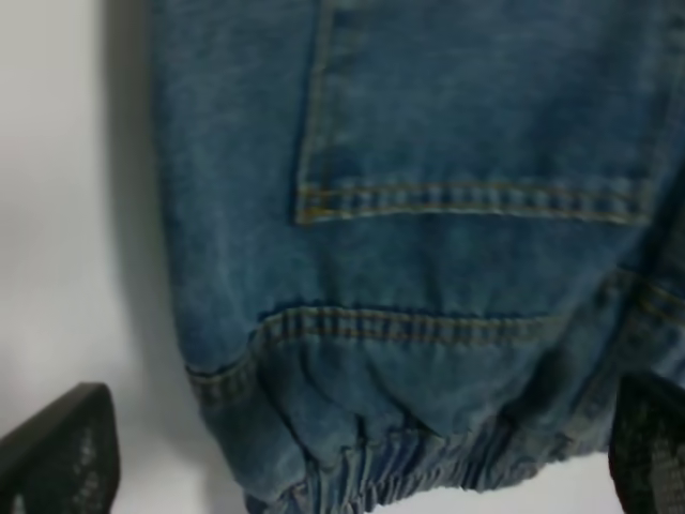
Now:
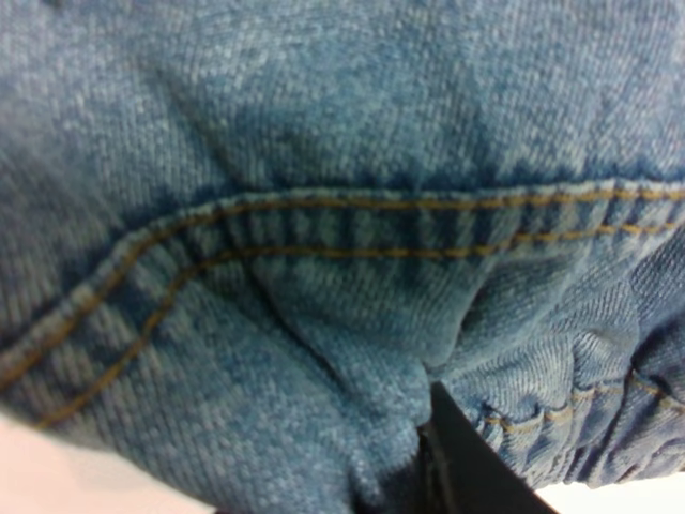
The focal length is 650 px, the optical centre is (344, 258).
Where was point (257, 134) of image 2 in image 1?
[359, 283]
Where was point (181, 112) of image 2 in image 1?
[326, 270]
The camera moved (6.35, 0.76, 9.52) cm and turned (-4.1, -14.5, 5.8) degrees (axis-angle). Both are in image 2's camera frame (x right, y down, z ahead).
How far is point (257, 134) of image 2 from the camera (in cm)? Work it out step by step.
Match in image 1: (359, 283)
Lens distortion: small
Corrected for the turn = (359, 283) rotated by (4.1, 14.5, -5.8) degrees = (528, 226)
Shift in x = 528 - 257 = 271 px
Pixels from centre = 528 - 344 = 184 px
Depth = (focal length * move right - pixels from centre * move ahead) / shift = (650 * 6.35 - 184 * 9.52) / 271 = (4127.5 - 1751.68) / 271 = 2375.82 / 271 = 8.8 cm
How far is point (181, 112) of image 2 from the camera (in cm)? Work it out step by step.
Match in image 1: (326, 270)
Lens distortion: small
Corrected for the turn = (326, 270) rotated by (4.1, 14.5, -5.8) degrees = (492, 216)
Shift in x = 492 - 181 = 311 px
Pixels from centre = 492 - 344 = 148 px
Depth = (focal length * move right - pixels from centre * move ahead) / shift = (650 * 6.35 - 148 * 9.52) / 311 = (4127.5 - 1408.96) / 311 = 2718.54 / 311 = 8.7 cm
